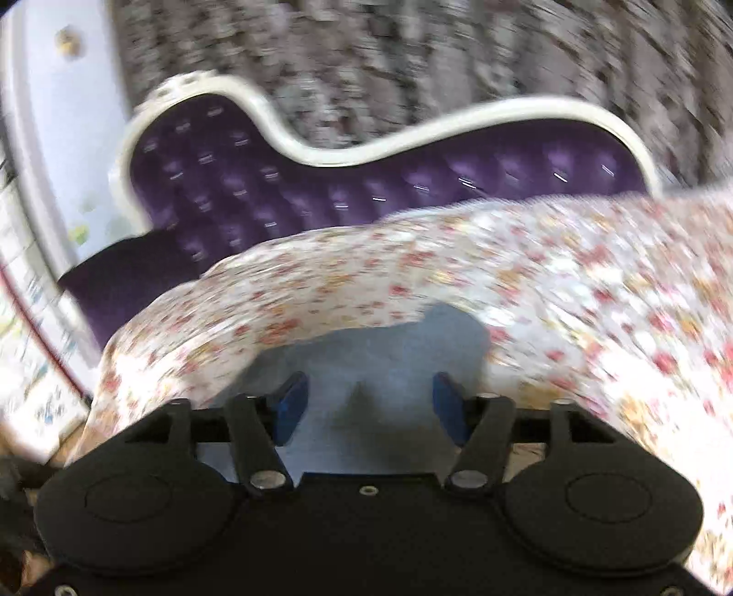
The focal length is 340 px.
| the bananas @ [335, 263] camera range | can't see any bananas |
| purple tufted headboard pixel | [321, 193] |
